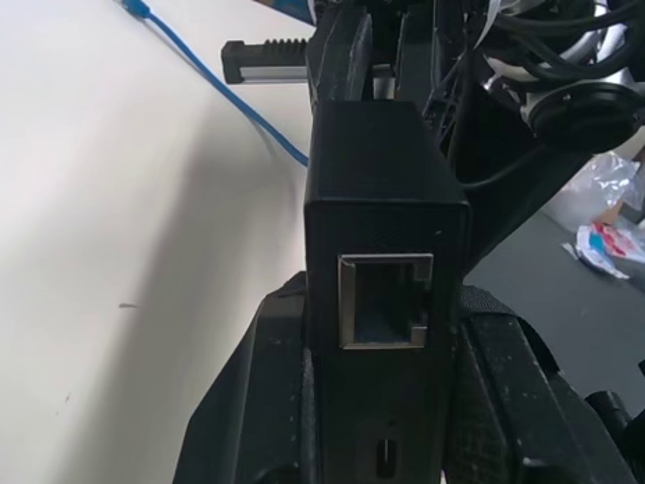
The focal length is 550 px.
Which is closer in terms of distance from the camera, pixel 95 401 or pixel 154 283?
pixel 95 401

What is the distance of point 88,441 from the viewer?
0.162 m

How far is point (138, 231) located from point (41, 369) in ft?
0.260

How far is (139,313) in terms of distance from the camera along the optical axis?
0.671 ft

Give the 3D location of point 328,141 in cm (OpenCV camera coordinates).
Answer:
(0.1, -1.6, 8.5)

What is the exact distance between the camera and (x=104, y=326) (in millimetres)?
194

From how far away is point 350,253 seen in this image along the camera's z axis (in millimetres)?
69

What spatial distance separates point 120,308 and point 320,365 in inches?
5.92

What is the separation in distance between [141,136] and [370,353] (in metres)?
0.253

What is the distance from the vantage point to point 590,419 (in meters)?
0.062

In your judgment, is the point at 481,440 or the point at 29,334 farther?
the point at 29,334

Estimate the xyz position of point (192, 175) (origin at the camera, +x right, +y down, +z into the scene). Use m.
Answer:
(-0.068, -0.034, 0.286)

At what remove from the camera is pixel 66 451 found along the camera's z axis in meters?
0.157

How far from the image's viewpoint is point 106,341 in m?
0.190

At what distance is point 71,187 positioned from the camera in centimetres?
24.2

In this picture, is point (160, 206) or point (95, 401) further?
point (160, 206)
